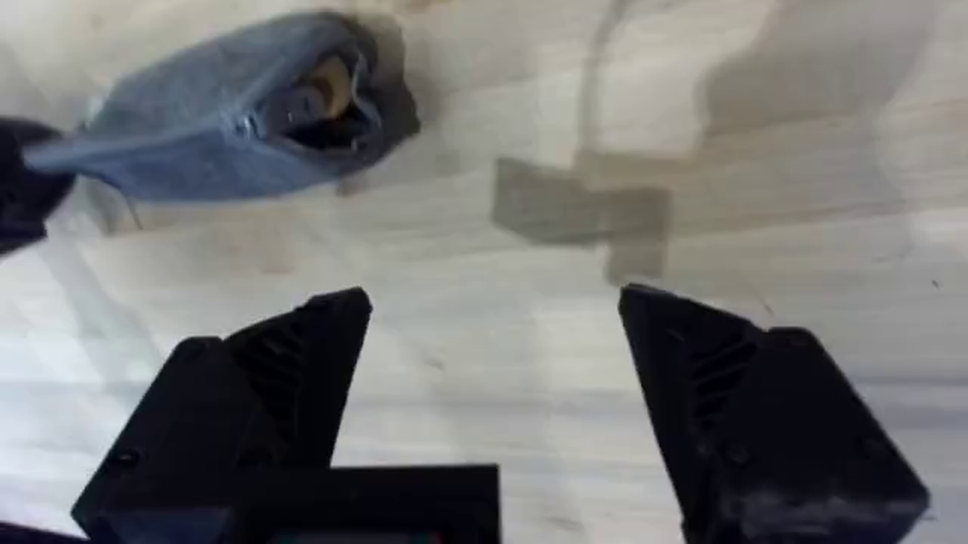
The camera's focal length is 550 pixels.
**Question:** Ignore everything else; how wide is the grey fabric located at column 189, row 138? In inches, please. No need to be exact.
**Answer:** It's about 3 inches across.

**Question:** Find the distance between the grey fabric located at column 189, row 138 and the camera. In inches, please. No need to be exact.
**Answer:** Its depth is about 10 inches.

